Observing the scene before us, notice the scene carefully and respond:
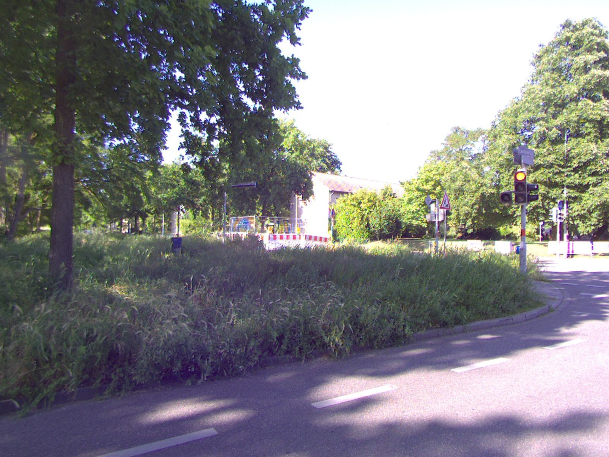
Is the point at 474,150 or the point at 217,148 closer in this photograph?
the point at 217,148

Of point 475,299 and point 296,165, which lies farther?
point 296,165

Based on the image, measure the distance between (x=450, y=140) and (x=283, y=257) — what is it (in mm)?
51946

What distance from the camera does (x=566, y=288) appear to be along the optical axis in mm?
11798

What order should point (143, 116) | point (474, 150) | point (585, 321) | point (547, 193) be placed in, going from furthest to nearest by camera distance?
point (474, 150) → point (547, 193) → point (585, 321) → point (143, 116)

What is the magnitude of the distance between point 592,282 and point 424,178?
30196mm

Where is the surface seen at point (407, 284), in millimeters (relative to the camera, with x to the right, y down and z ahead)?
(1634, 858, 6737)

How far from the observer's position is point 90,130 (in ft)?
24.3

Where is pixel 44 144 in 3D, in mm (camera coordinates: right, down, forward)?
(-3348, -1037, 5167)

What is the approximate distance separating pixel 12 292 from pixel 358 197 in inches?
1750

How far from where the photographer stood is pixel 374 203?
48.8 m

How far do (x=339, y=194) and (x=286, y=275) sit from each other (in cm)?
4292

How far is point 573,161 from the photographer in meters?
28.7

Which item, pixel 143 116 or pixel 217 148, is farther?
pixel 217 148

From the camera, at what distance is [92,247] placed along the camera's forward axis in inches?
564

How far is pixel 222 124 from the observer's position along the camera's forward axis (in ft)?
22.4

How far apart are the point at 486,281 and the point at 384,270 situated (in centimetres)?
189

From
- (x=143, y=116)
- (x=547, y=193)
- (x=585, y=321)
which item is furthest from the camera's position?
(x=547, y=193)

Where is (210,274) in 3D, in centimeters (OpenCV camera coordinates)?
(-153, 73, 671)

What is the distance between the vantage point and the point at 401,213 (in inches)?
1655

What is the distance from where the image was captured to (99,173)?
1163 inches

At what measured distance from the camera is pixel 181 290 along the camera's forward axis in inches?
254

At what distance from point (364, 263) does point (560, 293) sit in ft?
18.5
